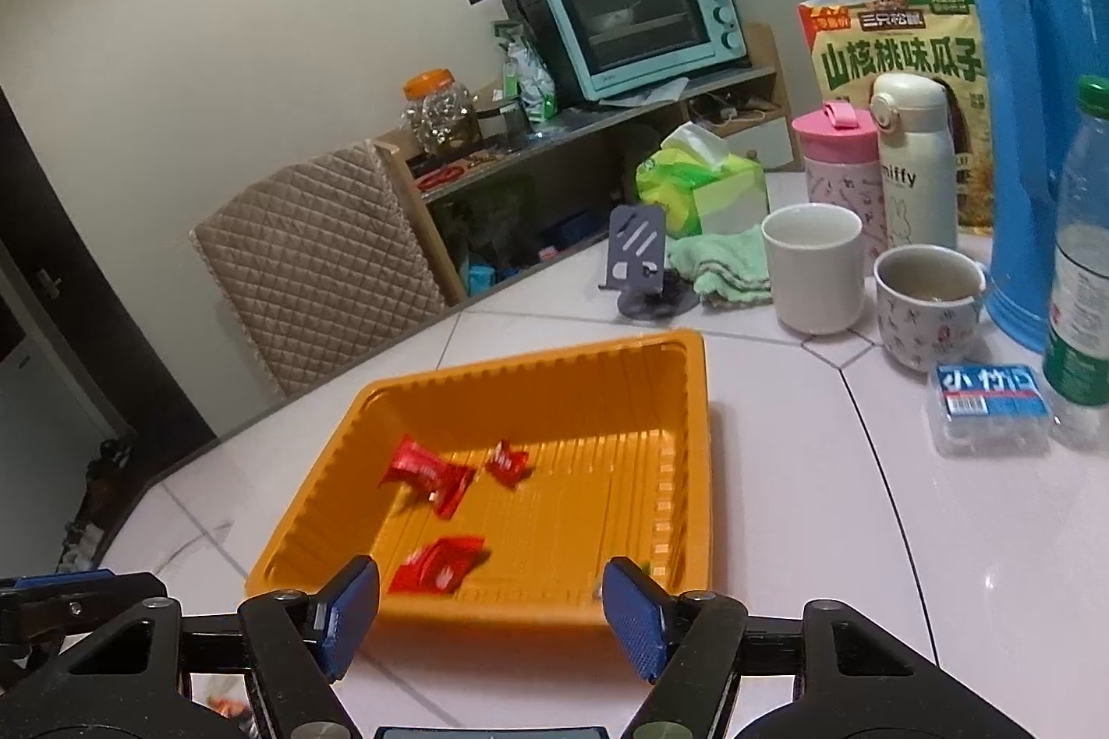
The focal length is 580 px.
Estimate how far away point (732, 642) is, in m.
0.08
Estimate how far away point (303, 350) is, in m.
1.23
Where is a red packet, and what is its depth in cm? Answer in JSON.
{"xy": [437, 566], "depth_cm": 36.0}
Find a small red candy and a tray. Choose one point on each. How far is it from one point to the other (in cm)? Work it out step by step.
Small red candy: pixel (442, 482), depth ≈ 42.3 cm
Tray: pixel (611, 422), depth ≈ 41.6 cm
Difference in the image plane ≈ 12.9 cm
Depth difference = 42.3 − 41.6 = 0.7 cm
Straight-line distance = √(difference in the image plane² + depth difference²) = √(12.9² + 0.7²) = 12.9 cm
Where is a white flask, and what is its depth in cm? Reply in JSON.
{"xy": [910, 105], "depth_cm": 29.7}
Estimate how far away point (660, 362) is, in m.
0.38
